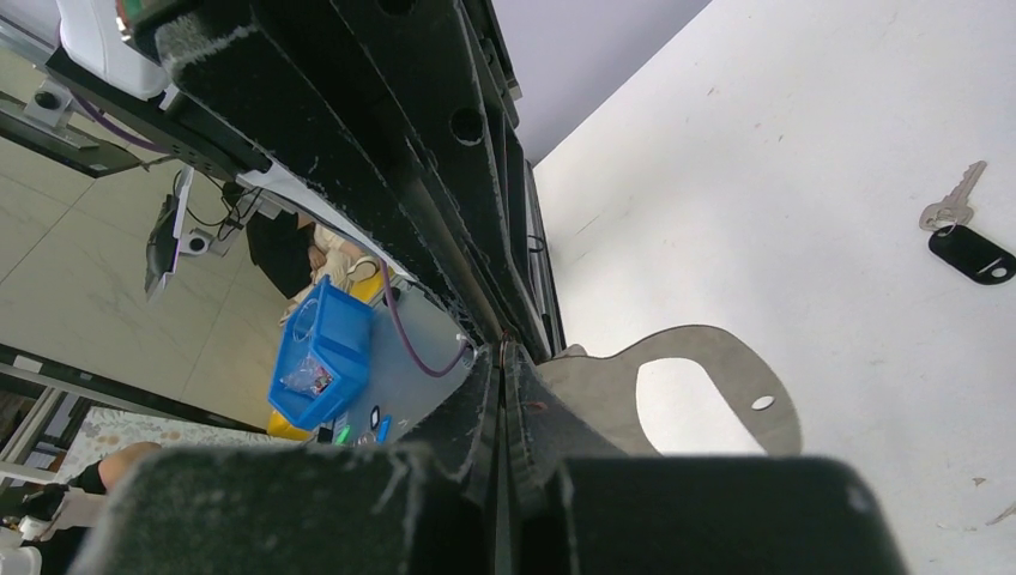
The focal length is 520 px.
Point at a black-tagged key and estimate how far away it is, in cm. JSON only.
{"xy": [957, 244], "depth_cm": 30.9}
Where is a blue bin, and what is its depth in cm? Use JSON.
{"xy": [326, 334], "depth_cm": 88.5}
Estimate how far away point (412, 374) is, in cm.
78.0
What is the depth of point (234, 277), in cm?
287.2
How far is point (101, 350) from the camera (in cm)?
228.8
